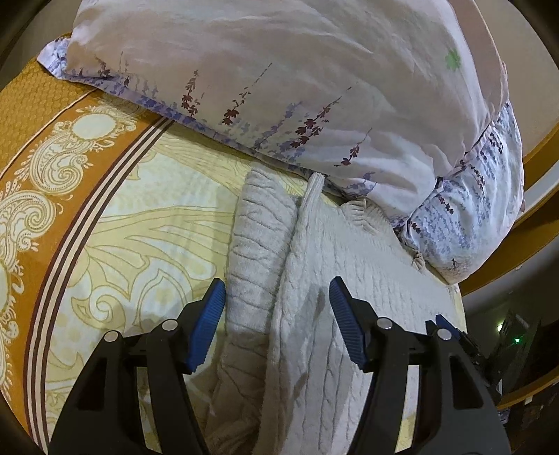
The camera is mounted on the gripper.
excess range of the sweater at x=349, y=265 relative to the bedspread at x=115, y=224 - 67 millimetres.
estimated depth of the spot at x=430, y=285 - 294 millimetres.
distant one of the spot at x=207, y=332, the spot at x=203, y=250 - The spot at x=203, y=250.
